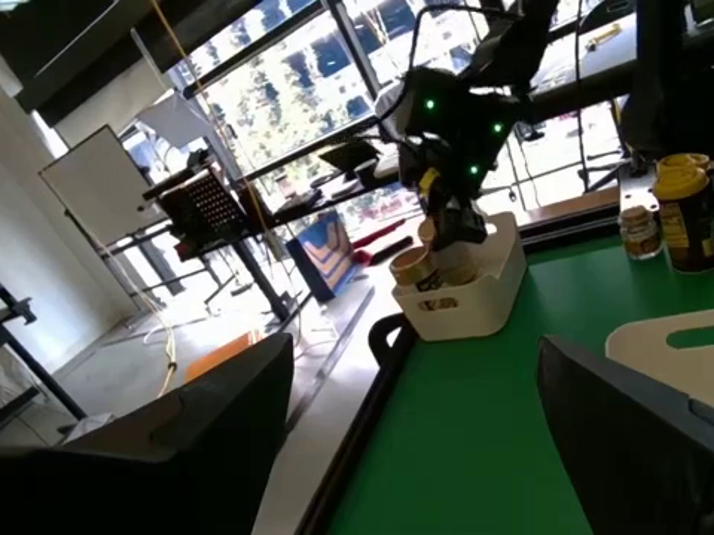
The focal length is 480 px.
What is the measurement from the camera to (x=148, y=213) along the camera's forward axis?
9.073 ft

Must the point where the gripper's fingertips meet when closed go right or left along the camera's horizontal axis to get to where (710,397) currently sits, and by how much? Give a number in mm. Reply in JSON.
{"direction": "right", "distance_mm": 261}

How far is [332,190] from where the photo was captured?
2.43m

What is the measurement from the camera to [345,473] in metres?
0.49

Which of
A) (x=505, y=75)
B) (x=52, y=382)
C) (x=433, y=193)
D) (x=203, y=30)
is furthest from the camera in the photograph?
(x=203, y=30)

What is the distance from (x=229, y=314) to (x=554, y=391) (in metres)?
3.91

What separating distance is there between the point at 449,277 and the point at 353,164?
1885 millimetres

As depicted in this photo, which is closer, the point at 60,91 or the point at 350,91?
the point at 350,91

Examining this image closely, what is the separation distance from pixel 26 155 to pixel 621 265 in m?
4.99

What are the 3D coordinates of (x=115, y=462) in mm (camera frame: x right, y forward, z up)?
(-23, 46, -19)

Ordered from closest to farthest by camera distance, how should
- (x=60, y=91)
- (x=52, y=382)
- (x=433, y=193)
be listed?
(x=433, y=193), (x=52, y=382), (x=60, y=91)

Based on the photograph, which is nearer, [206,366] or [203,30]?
[206,366]

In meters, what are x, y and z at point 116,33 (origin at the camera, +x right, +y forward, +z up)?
(-1.803, 3.671, 1.760)

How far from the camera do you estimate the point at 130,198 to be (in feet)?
9.06

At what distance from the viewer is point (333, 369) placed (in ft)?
8.13

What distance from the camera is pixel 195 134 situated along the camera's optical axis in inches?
129.76

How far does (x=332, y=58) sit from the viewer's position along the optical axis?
3350 mm

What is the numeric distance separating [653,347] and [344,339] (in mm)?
2442

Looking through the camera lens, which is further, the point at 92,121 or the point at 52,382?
the point at 92,121

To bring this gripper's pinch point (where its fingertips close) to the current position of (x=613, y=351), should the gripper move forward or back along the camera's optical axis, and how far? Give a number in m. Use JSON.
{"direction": "forward", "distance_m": 0.265}

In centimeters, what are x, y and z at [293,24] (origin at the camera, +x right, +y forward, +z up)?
(-43.1, 332.6, 166.9)

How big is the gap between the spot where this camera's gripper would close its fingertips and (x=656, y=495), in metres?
0.05

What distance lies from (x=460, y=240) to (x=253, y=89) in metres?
3.39

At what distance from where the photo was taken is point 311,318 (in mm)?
3251

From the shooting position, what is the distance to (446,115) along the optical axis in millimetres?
518

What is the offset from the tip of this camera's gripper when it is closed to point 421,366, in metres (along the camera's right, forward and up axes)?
(0.068, 0.496, -0.105)

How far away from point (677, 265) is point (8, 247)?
16.170 ft
